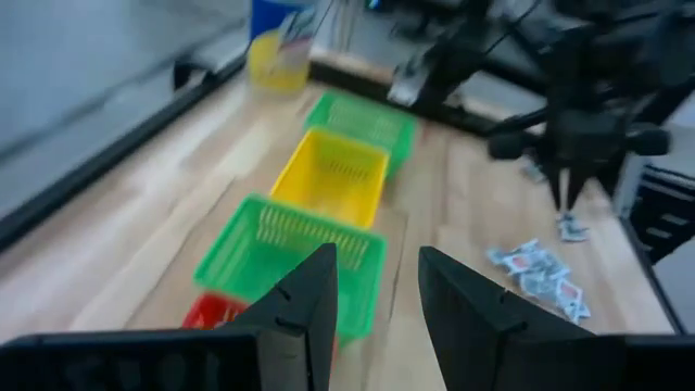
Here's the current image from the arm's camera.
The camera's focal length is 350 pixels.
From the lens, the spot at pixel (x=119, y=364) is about 36 mm away.
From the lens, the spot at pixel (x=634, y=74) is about 333 mm away.
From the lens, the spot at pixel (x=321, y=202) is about 461 mm away.
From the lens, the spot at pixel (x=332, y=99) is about 567 mm away.
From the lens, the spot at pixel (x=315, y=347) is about 67 mm away.
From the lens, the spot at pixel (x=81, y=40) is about 2295 mm away.
